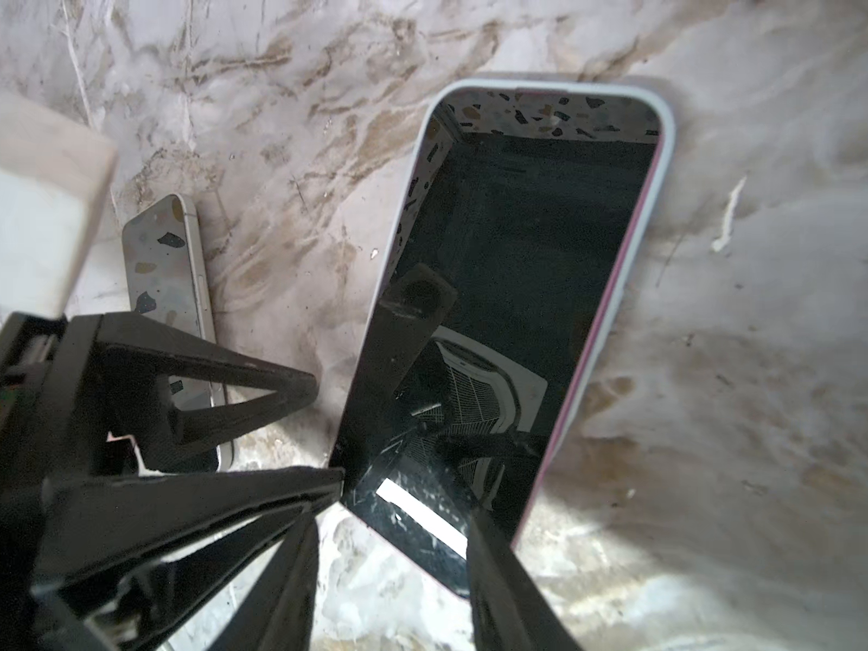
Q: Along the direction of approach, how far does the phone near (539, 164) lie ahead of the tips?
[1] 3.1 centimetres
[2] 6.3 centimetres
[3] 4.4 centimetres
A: [2]
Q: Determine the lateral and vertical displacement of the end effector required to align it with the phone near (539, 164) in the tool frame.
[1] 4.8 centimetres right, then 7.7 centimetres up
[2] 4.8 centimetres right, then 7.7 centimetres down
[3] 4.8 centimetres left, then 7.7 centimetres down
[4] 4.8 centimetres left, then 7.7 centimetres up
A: [1]
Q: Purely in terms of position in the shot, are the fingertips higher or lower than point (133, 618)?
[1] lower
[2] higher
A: [2]
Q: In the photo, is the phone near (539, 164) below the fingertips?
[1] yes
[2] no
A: [2]
